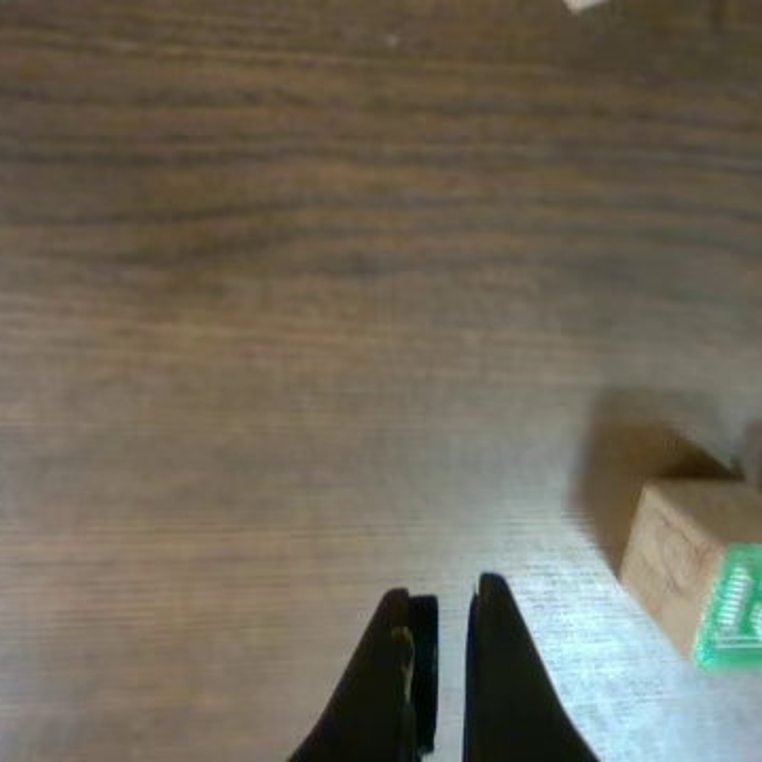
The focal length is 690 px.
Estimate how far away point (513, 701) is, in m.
0.065
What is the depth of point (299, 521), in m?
0.148
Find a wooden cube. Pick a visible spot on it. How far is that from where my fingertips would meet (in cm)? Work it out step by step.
Where the fingertips would meet: pixel (419, 624), depth: about 9.5 cm
Wooden cube: pixel (729, 572), depth: about 14.1 cm
Forward = object depth - fingertip depth = 14.1 - 9.5 = 4.6 cm
Right of the fingertips: about 6.3 cm
Down from the fingertips: about 0.6 cm
Straight-line distance = sqrt(forward^2 + right^2 + down^2) = sqrt(4.6^2 + 6.3^2 + 0.6^2) = 7.8 cm
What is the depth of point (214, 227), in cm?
12.5
